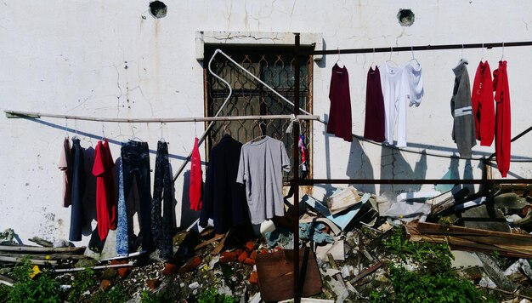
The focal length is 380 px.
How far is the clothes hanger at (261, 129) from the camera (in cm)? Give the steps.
Edge pixels: (261, 120), (252, 142)
Physical span ≈ 33.3 cm
Apparent span = √((261 - 252)² + (142 - 120)²) = 24 px
Depth = focal length × physical span / apparent span = 380 × 33.3 / 24 = 527.2 cm
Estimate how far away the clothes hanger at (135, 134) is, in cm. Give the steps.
Edge pixels: (134, 124), (134, 141)
Physical span ≈ 22.6 cm
Apparent span = 141 - 124 = 17 px
Depth = focal length × physical span / apparent span = 380 × 22.6 / 17 = 505.2 cm
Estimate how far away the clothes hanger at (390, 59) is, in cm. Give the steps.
Edge pixels: (391, 46), (391, 66)
Physical span ≈ 28.7 cm
Apparent span = 66 - 46 = 20 px
Depth = focal length × physical span / apparent span = 380 × 28.7 / 20 = 545.3 cm
